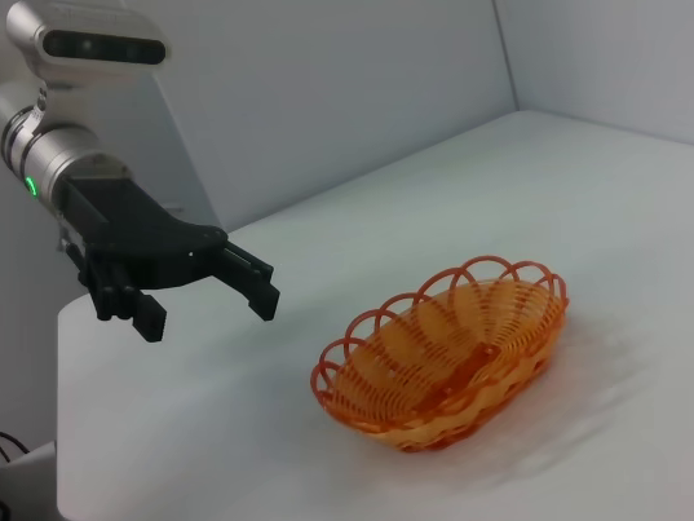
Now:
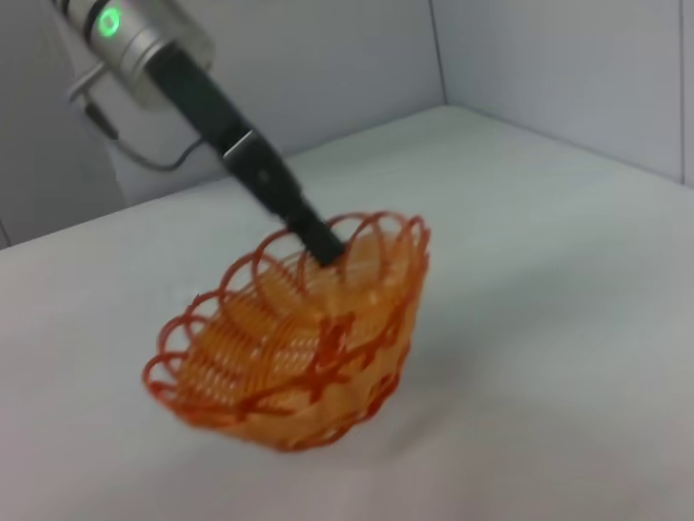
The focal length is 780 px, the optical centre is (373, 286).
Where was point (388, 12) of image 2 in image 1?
[457, 26]
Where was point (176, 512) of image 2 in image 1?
[310, 495]
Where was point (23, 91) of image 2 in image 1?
[120, 134]
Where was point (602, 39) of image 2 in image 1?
[675, 30]
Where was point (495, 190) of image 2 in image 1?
[578, 185]
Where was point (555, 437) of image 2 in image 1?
[663, 408]
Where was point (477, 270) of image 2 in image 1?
[568, 261]
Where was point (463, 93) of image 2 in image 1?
[536, 97]
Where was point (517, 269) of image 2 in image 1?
[608, 257]
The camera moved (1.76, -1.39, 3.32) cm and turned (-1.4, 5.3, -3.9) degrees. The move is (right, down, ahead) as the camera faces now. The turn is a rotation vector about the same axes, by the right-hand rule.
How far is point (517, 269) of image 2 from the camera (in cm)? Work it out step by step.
In image 1: (608, 257)
Lens distortion: small
Corrected for the turn = (608, 257) rotated by (1.4, -5.3, 3.9) degrees = (533, 252)
Disparity in y = 252 - 269 = -17 px
Pixels from centre = 252 - 286 = -34 px
Depth = (focal length * move down - pixels from centre * move ahead) / disparity = (780 * (-1.39) - (-34) * 3.32) / (-17) = (-1084.2 - (-112.88)) / (-17) = -971.32 / (-17) = 57.1 cm
